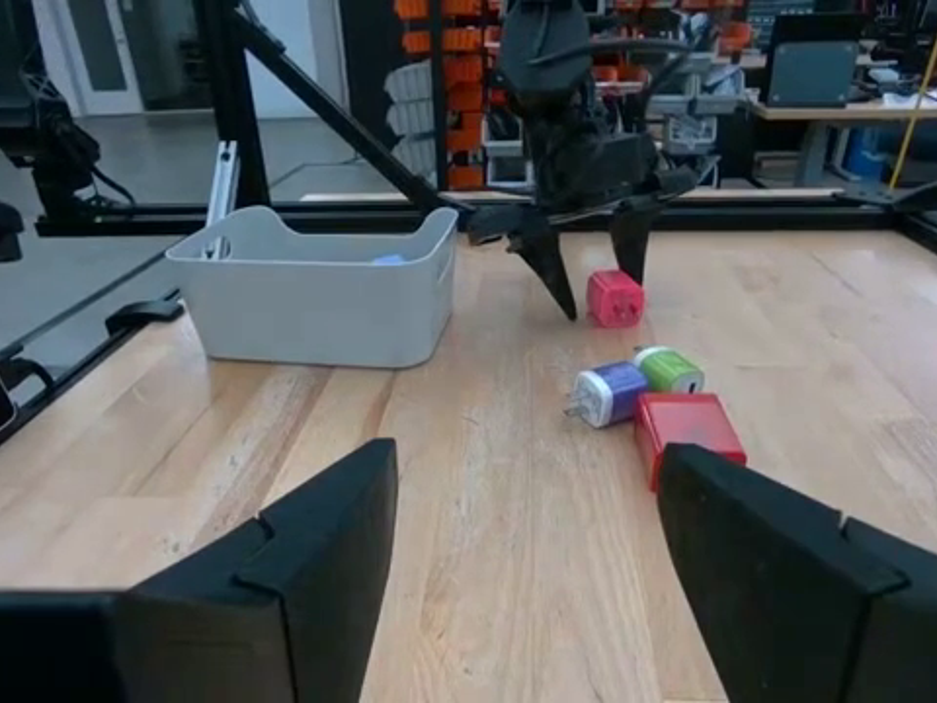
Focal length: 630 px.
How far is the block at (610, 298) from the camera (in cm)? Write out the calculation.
Real span ≈ 4.6 cm
Edge pixels: (586, 298), (645, 298)
Span in the image = 645 - 586 = 59 px
Depth = focal length · real span / span in the image = 630 · 4.6 / 59 = 49.1 cm
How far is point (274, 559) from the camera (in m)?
0.064
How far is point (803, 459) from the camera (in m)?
0.354
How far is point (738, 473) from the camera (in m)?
0.088
